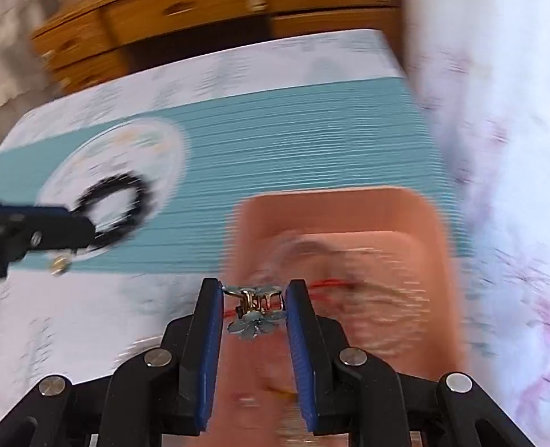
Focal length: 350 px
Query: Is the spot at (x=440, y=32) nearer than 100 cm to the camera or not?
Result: yes
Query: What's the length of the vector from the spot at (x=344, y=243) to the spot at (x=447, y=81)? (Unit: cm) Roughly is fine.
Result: 52 cm or so.
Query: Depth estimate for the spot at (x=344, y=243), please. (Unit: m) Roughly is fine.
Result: The camera is 0.24 m from the spot at (x=344, y=243).
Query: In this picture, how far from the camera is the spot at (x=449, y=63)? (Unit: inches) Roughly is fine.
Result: Looks like 21 in.
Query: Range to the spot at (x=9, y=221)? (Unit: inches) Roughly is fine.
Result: 4 in from the camera.
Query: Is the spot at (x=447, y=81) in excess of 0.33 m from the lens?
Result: yes
